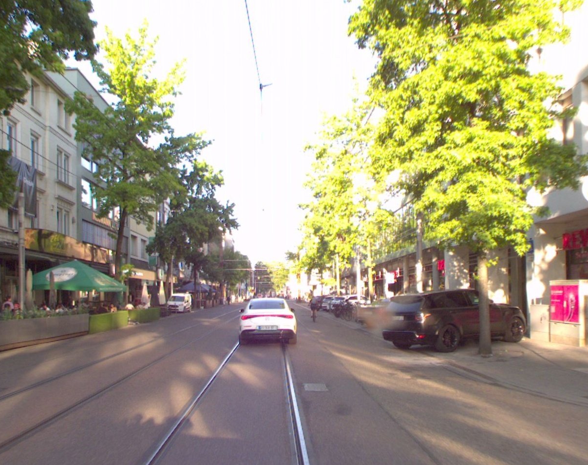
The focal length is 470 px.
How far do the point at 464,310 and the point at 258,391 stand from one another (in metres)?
8.41

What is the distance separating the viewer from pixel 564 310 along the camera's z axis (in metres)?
13.8

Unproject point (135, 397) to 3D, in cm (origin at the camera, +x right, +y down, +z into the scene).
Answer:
(-243, 248, 679)

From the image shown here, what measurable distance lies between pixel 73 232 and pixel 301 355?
24.9 metres

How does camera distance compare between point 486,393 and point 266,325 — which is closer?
point 486,393

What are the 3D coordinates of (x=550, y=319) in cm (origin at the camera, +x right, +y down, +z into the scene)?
(763, 262, 1450)

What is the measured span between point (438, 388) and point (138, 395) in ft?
16.3

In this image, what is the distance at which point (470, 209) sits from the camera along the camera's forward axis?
12052mm

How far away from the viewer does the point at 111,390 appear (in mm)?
7403

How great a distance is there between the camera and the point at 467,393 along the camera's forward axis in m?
7.48

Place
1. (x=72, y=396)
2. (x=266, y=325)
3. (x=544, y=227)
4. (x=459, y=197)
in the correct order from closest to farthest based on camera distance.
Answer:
(x=72, y=396) < (x=459, y=197) < (x=266, y=325) < (x=544, y=227)

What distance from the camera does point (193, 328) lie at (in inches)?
899

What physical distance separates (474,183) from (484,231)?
1229mm

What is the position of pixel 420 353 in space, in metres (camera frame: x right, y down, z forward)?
(3.48, 3.35, 13.09)

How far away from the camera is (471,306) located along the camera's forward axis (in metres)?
13.9

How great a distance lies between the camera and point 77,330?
19.0m

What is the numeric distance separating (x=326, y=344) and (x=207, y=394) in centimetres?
803

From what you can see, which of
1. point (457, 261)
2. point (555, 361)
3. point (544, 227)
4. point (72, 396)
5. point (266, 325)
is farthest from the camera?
point (457, 261)

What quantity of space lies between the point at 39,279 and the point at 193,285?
39010 millimetres

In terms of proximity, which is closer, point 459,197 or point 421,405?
point 421,405

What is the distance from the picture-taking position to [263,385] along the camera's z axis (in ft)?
25.7

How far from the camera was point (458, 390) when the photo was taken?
7660 millimetres
